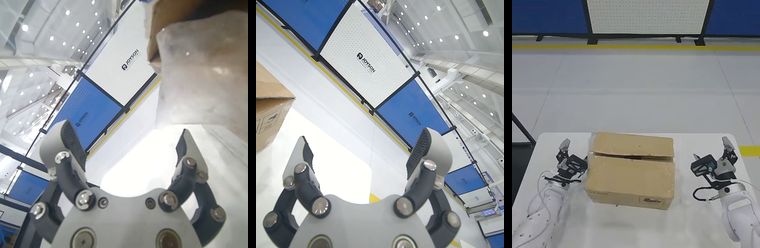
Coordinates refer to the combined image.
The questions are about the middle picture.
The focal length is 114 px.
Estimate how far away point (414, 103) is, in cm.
225.1
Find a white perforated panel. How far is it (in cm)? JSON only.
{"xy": [366, 58], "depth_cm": 170.6}
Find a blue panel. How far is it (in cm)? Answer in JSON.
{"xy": [415, 112], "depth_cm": 234.9}
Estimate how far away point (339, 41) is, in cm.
162.7
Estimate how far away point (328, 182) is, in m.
0.33
